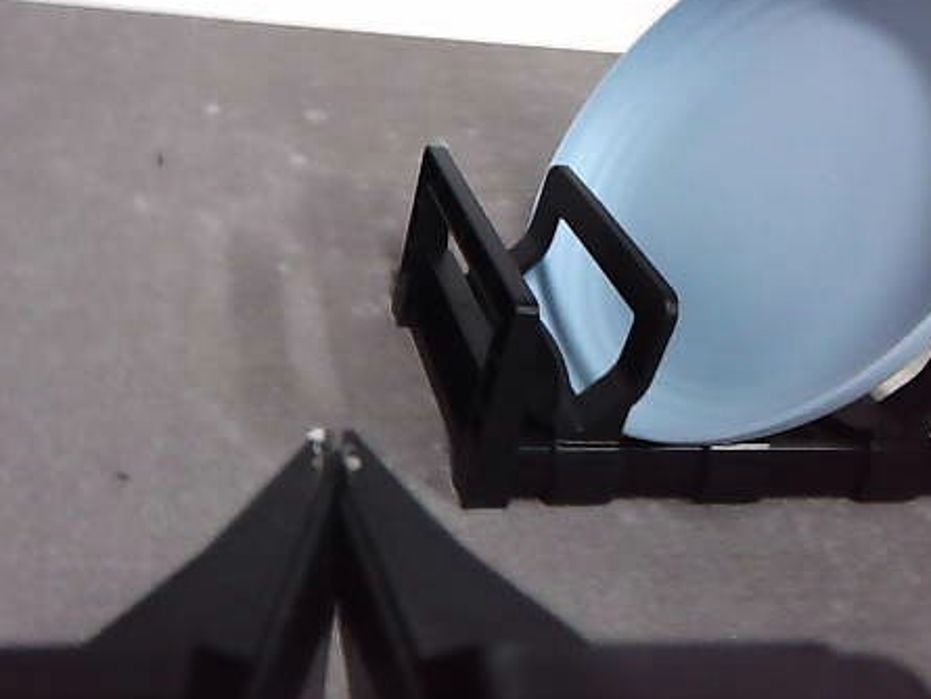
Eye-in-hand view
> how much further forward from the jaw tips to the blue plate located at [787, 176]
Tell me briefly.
8.7 inches ahead.
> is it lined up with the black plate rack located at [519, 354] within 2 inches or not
nope
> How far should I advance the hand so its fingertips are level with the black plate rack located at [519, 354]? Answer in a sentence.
I'd say 5.7 inches.
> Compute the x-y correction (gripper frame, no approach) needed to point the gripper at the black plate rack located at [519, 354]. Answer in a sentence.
It's 2.2 inches right and 2.1 inches down in the gripper's frame.
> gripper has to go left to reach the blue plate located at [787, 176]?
nope
